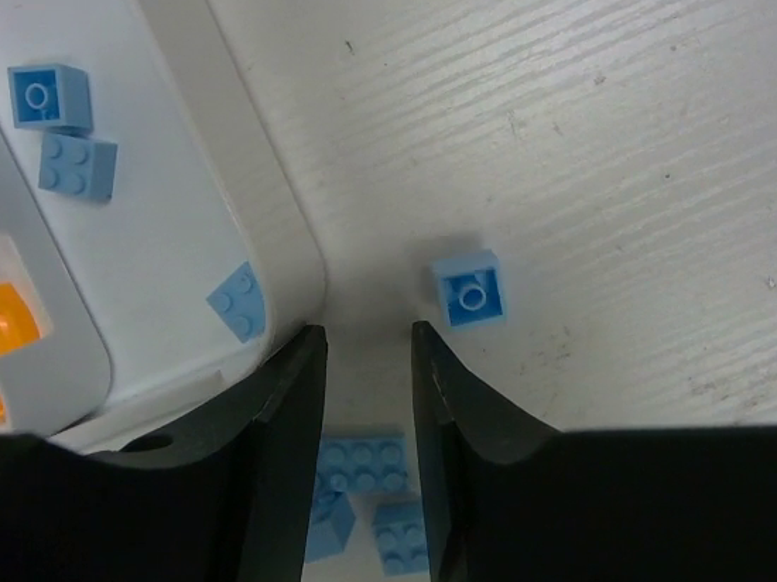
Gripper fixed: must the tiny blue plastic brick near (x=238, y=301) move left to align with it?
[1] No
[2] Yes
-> 1
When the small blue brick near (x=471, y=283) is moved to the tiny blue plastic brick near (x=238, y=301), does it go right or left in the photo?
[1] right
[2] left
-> 2
